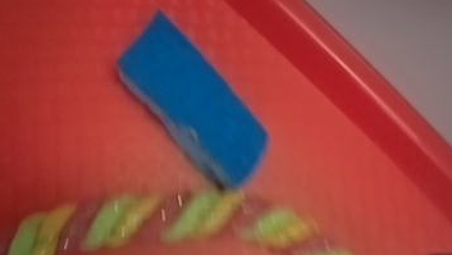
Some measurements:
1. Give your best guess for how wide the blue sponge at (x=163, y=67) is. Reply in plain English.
From the image, the width of the blue sponge at (x=163, y=67) is estimated at 3.0 cm.
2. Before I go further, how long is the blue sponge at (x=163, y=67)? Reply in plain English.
In the real world, the longest dimension of the blue sponge at (x=163, y=67) is about 6.9 cm.
